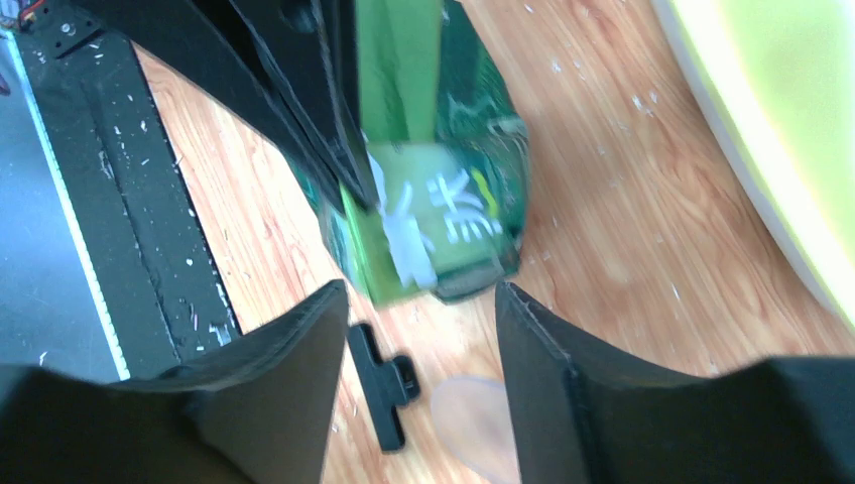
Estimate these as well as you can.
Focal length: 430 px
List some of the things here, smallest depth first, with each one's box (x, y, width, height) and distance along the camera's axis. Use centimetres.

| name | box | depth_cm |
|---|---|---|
| black plastic part | [74, 0, 303, 211] | 10.7 |
| black plastic part | [347, 323, 73, 129] | 32.2 |
| clear plastic lid | [431, 376, 89, 108] | 32.2 |

